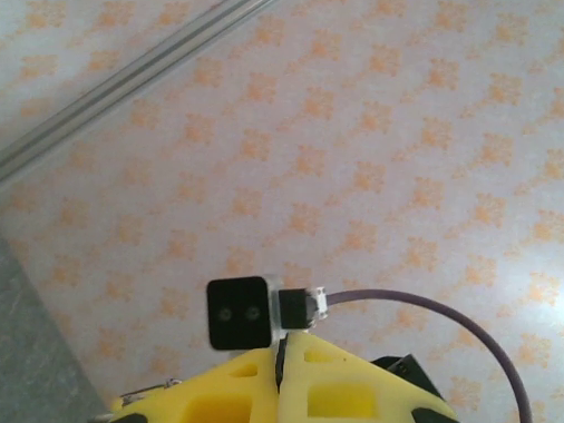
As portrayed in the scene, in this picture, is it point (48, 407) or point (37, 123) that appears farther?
point (37, 123)

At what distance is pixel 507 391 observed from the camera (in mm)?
674

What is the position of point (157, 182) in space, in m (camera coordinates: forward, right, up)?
(0.706, -0.201, 0.048)

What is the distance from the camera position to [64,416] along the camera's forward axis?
22.51 inches

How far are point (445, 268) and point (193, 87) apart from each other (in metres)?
0.49

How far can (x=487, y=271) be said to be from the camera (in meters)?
0.68

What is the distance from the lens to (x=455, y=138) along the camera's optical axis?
2.228 ft

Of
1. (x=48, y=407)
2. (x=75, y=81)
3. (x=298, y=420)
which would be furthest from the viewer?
(x=75, y=81)

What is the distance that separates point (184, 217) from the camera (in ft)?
2.31

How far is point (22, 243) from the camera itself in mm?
716

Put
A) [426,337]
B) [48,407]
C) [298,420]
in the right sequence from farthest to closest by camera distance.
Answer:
[426,337], [48,407], [298,420]

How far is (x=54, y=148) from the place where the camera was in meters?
0.70

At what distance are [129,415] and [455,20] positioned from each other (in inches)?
29.82

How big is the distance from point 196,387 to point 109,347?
0.71 m

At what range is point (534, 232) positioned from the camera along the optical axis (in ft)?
2.20

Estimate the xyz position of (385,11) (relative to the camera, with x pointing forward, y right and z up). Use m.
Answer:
(0.687, 0.164, 0.318)

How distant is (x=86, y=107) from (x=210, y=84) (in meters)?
0.20

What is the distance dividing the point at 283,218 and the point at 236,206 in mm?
77

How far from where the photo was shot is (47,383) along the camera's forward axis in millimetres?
578

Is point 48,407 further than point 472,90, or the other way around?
point 472,90

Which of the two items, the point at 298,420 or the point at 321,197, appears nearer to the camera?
the point at 298,420

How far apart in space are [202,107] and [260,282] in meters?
0.51

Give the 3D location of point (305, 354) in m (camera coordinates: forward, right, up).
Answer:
(0.085, 0.005, -0.027)
